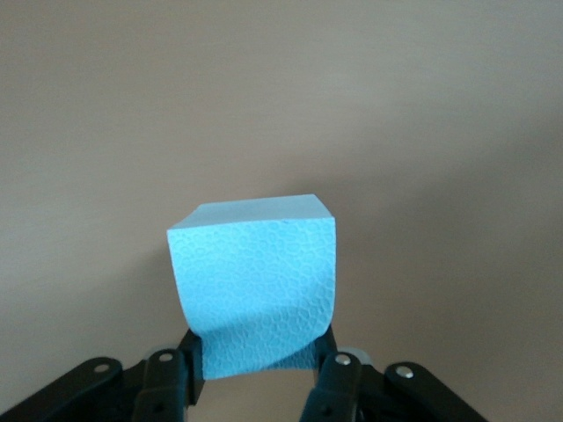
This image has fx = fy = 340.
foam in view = Yes.
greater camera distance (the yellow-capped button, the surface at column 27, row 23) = Not in view.
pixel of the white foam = No white foam in view.
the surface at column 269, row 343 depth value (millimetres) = 124
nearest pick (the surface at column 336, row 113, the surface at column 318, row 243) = surface at column 318, row 243
